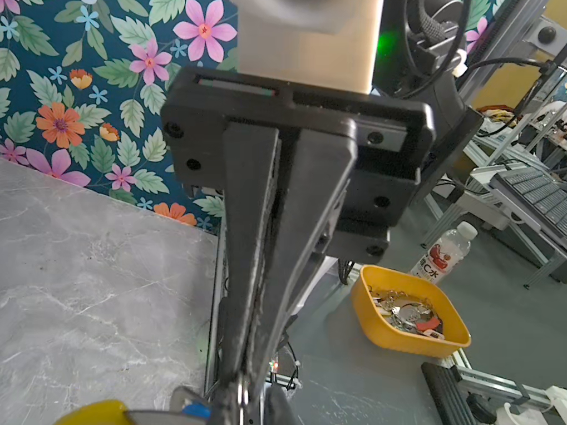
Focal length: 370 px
> For a grab at the centre of this view, which way would the grab be too far relative to the bottle seen at <451, 246>, left or right?
left
> Ignoring the half of the frame that the yellow bin seen at <381, 279> is missing from, which half remains to look at, left or right?
right
